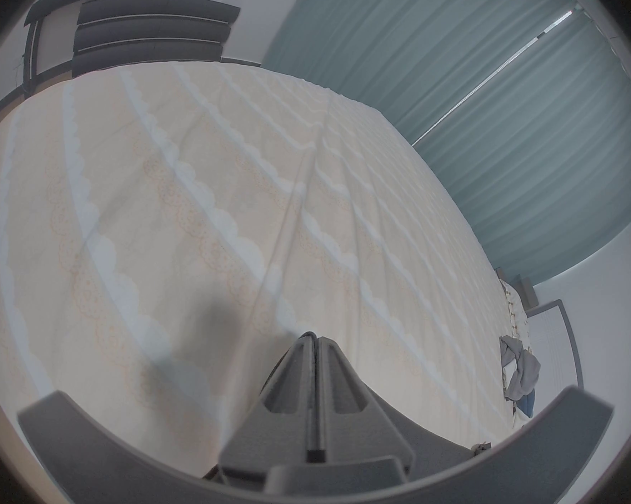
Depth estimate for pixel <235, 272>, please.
Roughly 11.1 centimetres from the viewpoint.
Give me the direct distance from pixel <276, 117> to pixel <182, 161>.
Looks like 15.9 centimetres.
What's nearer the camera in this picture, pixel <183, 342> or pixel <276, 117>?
Pixel <183, 342> is nearer the lens.
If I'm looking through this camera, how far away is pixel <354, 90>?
The camera is 110.7 centimetres from pixel <354, 90>.
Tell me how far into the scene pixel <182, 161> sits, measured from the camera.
I'd estimate 11.9 centimetres.
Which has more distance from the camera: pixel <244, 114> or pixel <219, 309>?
Pixel <244, 114>, by depth.
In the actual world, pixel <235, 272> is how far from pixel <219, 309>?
My estimate is 2.5 centimetres.
